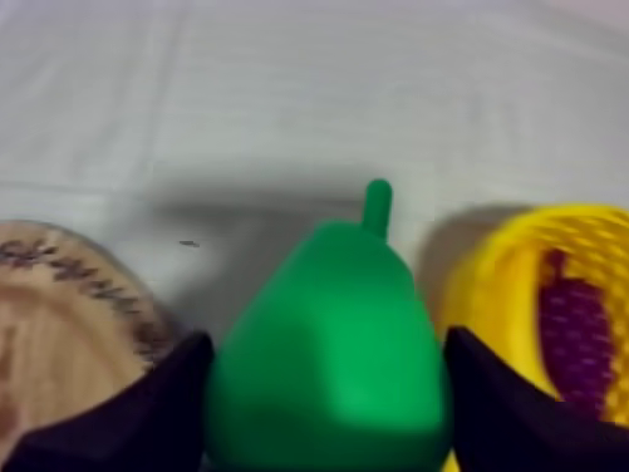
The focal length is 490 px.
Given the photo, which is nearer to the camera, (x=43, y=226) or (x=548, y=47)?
(x=43, y=226)

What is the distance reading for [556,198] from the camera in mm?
359

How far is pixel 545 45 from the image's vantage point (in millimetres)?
382

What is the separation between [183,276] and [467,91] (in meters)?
0.259

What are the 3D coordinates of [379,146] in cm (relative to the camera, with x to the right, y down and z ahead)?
(4.8, -6.6, 35.3)

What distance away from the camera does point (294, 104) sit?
0.352m

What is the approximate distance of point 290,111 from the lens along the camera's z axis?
351mm

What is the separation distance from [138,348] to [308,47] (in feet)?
0.833

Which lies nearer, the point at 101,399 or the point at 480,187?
the point at 101,399

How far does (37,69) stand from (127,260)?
0.184 meters

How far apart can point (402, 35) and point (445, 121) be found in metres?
0.081

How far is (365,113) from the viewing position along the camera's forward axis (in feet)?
1.167

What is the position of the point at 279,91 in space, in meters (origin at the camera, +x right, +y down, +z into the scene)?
(-0.027, -0.108, 0.353)

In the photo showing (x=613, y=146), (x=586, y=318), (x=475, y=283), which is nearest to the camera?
(x=475, y=283)

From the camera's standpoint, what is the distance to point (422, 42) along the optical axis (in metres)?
0.370

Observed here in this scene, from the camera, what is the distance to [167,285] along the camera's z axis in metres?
0.325

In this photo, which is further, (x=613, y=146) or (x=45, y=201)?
(x=613, y=146)

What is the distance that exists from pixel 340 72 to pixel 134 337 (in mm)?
244

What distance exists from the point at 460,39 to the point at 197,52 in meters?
0.215

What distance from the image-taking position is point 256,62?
355 millimetres

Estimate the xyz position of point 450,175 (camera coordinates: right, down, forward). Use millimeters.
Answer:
(101, -46, 354)

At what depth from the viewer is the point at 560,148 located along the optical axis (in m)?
0.367

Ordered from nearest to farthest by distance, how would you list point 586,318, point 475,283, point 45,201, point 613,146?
point 475,283
point 586,318
point 45,201
point 613,146
